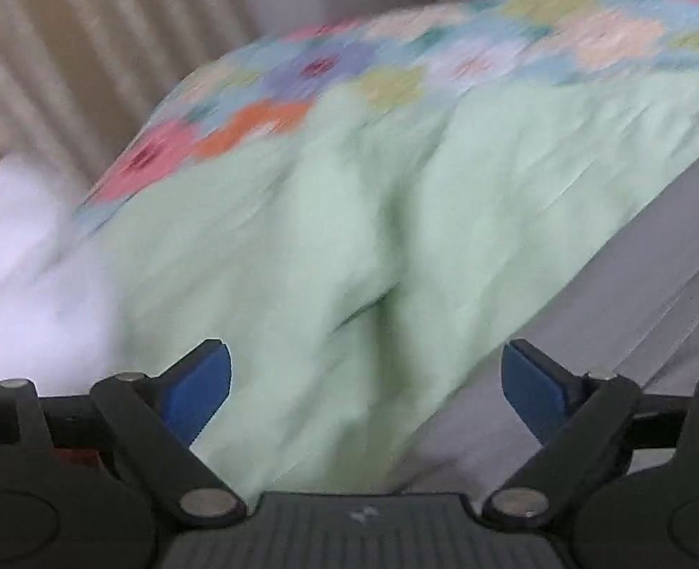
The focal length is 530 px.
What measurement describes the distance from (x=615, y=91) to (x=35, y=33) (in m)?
1.016

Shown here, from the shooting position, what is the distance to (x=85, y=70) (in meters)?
0.945

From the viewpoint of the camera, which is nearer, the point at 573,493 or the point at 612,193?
the point at 573,493

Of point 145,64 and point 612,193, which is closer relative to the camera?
point 612,193

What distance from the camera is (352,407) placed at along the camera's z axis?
25.3 centimetres

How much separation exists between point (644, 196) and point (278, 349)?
0.208 m

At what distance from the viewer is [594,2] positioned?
442 millimetres

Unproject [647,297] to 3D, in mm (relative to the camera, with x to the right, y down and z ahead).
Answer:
(138, 9, 218)

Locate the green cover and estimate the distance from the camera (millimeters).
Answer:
(327, 213), 272 millimeters

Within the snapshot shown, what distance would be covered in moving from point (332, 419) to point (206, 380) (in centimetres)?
13.3

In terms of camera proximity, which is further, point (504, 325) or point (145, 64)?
point (145, 64)

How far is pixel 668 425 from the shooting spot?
0.083 meters

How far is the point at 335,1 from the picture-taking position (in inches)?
52.90

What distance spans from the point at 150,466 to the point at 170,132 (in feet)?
1.864

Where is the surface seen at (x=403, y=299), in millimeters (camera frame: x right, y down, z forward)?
(26, 7, 257)

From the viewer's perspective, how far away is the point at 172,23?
1128 millimetres

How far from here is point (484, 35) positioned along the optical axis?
1.525 feet

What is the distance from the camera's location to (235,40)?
131.1 centimetres
